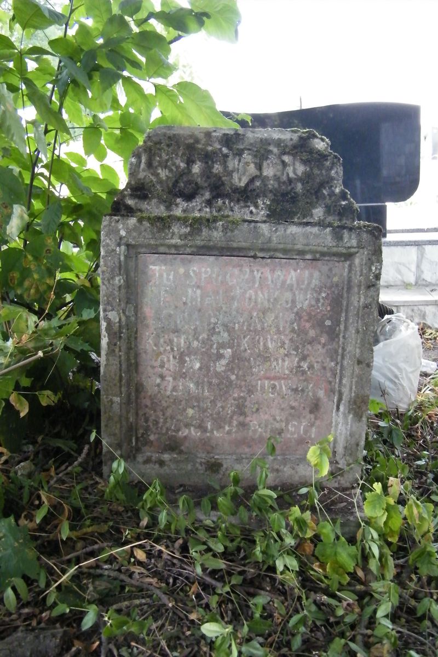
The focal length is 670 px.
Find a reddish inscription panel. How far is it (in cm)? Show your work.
Location: (235, 352)
Opposite edges: (137, 401), (341, 297)
Apparent size = sqrt((341 - 137)^2 + (401 - 297)^2) = 229 px
Real size ≈ 55.5 cm
Distance = focal length * real size / apparent size = 670 * 55.5 / 229 = 162.4 cm
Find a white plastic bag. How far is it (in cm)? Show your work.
Location: (396, 362)
Opposite edges: (394, 408), (398, 312)
Apparent size = sqrt((398 - 394)^2 + (408 - 312)^2) = 96 px
Real size ≈ 34.3 cm
Distance = focal length * real size / apparent size = 670 * 34.3 / 96 = 239.4 cm
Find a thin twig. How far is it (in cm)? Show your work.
Location: (139, 585)
Opposite edges: (89, 568), (185, 617)
Apparent size = sqrt((185 - 89)^2 + (617 - 568)^2) = 108 px
Real size ≈ 21.9 cm
Distance = focal length * real size / apparent size = 670 * 21.9 / 108 = 135.9 cm
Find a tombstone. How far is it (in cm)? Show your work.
Location: (237, 308)
Opposite edges: (226, 482), (242, 129)
Apparent size = sqrt((242 - 226)^2 + (482 - 129)^2) = 353 px
Real size ≈ 83.7 cm
Distance = focal length * real size / apparent size = 670 * 83.7 / 353 = 158.9 cm
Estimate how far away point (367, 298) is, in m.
1.571
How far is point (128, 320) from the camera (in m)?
1.579
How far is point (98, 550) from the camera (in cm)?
144.4
